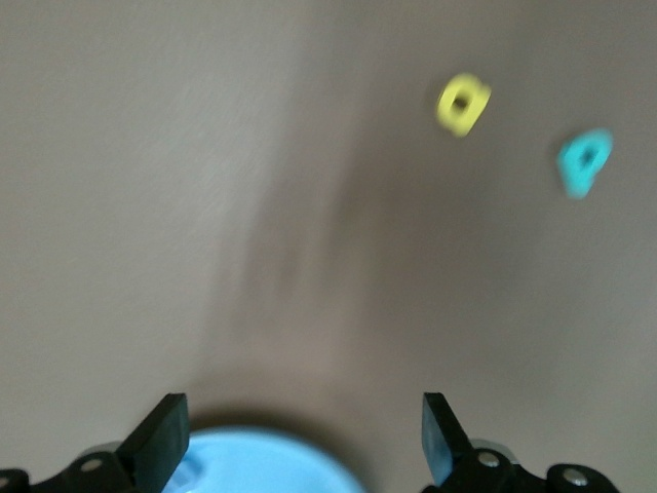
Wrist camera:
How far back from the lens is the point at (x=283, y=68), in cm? Depth: 21.7 centimeters.
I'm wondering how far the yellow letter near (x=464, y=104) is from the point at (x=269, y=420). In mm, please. Just about 239 millimeters.
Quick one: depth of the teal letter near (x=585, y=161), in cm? That's 24.0 centimeters.
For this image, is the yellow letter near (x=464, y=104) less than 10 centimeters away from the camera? No
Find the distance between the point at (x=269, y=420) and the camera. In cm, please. Looks like 27.6 centimeters.
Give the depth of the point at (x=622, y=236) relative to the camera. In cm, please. Roughly 25.6 centimeters.
